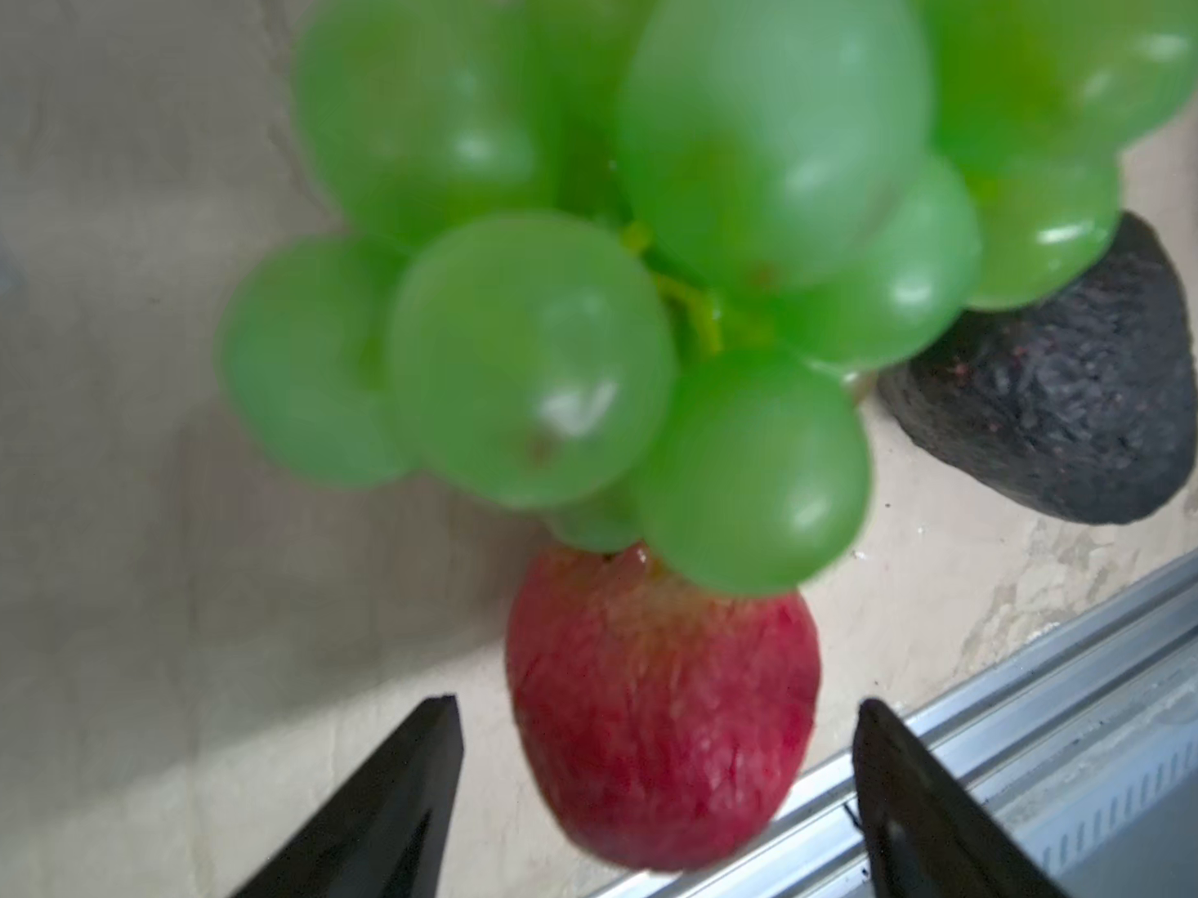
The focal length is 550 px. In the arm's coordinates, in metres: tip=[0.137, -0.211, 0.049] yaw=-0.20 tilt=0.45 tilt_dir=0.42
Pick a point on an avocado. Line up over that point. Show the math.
Avocado: at (1050, 396)
Where the gripper would land: (649, 737)
Offset right in the picture: about 0.073 m
Offset up in the picture: about 0.053 m
Picture right, in the arm's axes = (cos(yaw), sin(yaw)) = (cos(-0.20), sin(-0.20)) = (0.980, -0.199)
Picture up, in the arm's axes = (-sin(yaw), cos(yaw)) = (0.199, 0.980)
Move = offset right * picture right + offset up * picture up = 0.073 * (0.980, -0.199) + 0.053 * (0.199, 0.980) = (0.082, 0.037) m
New position = tip + move = (0.137, -0.211) + (0.082, 0.037) = (0.219, -0.174) m
Length of the move = sqrt(0.082^2 + 0.037^2) = 0.090 m
Lined up before moving (within 0.02 m)? 0.090 >= 0.02, so no
